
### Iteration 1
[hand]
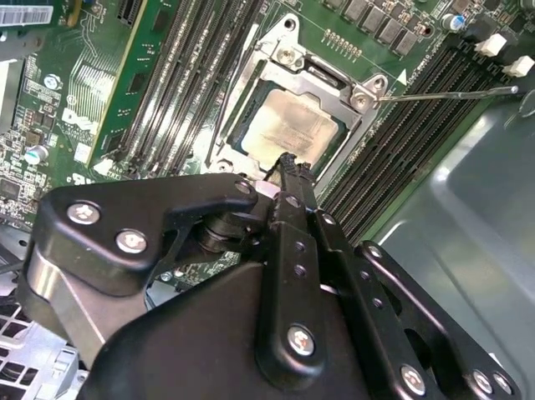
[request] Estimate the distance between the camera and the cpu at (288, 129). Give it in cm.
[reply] About 17.9 cm.
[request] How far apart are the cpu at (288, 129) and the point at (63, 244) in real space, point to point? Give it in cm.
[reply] About 13.4 cm.
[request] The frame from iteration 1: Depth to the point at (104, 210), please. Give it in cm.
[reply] About 7.3 cm.

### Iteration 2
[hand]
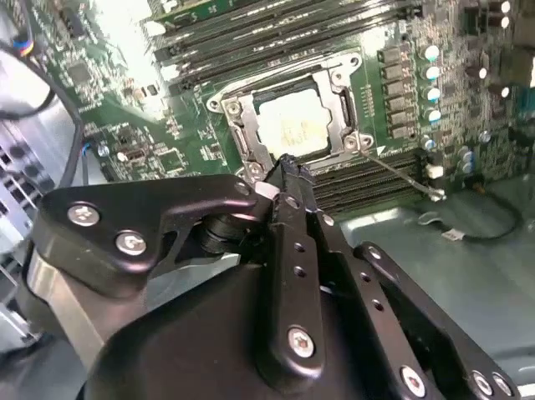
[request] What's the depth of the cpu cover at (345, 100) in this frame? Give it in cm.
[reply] About 21.8 cm.
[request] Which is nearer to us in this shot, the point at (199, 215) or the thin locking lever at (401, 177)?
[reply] The point at (199, 215).
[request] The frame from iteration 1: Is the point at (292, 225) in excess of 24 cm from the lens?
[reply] No.

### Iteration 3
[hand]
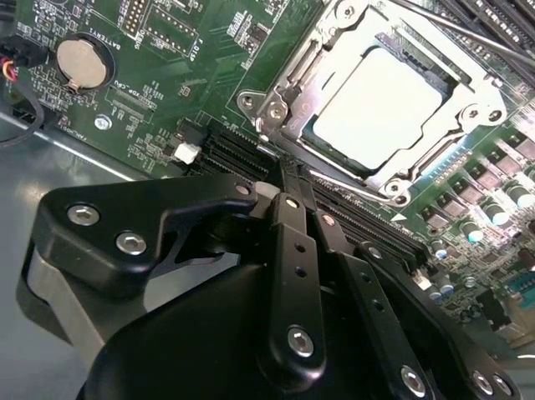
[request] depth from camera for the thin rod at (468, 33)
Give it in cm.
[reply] About 12.5 cm.
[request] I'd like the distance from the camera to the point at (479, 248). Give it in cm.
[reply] About 19.0 cm.
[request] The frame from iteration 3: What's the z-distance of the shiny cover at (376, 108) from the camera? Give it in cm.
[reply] About 13.8 cm.
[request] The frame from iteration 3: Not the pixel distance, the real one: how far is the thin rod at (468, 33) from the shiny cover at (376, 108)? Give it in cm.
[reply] About 4.2 cm.

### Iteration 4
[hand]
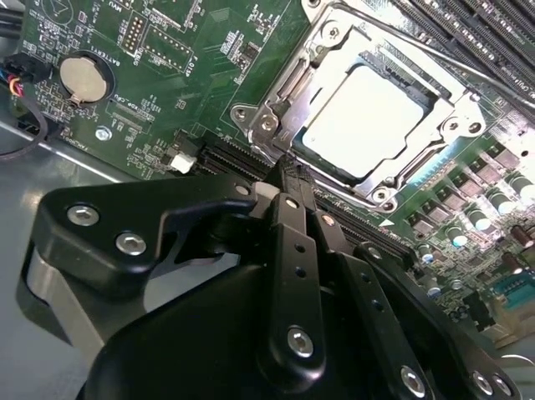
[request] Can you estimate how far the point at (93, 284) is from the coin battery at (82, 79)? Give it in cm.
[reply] About 11.2 cm.

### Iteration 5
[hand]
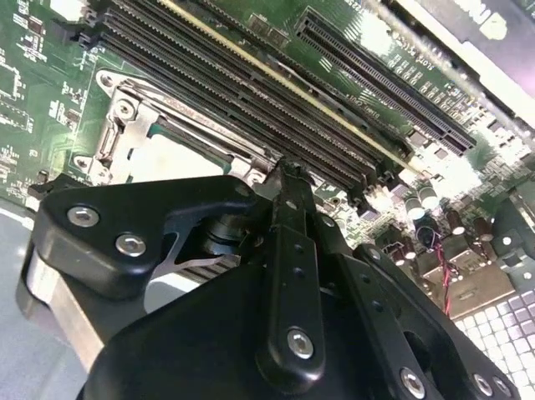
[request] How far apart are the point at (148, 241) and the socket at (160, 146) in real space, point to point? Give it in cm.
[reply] About 9.5 cm.
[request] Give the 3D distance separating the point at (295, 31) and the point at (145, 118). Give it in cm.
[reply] About 7.7 cm.
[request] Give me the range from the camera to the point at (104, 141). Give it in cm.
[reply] About 16.3 cm.
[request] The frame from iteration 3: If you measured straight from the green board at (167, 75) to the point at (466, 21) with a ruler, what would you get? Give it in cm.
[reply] About 12.0 cm.
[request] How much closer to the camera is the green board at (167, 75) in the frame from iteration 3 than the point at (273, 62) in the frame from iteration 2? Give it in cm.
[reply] 6.5 cm.
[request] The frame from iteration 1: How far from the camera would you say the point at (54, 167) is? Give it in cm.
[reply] About 19.4 cm.
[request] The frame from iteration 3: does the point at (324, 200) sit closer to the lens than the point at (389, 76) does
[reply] No.
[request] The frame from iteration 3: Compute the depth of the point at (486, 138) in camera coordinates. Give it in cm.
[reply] About 15.1 cm.
